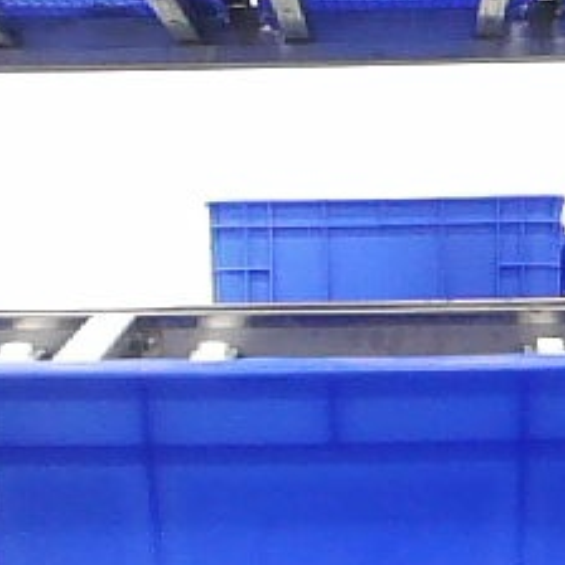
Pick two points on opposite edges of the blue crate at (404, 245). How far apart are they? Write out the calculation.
Real size: about 42.5 cm
Edges: (213, 252), (561, 246)
Size in pixels = sqrt((561 - 213)^2 + (252 - 246)^2) = 348 px
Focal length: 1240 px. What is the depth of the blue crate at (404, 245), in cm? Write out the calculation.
Depth = focal length * real size / size in pixels = 1240 * 42.5 / 348 = 151.4 cm
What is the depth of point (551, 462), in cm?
46.1
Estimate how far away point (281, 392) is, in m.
0.454
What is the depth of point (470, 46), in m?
2.083
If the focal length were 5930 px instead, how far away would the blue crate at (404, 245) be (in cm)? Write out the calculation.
Depth = focal length * real size / size in pixels = 5930 * 42.5 / 348 = 724.2 cm
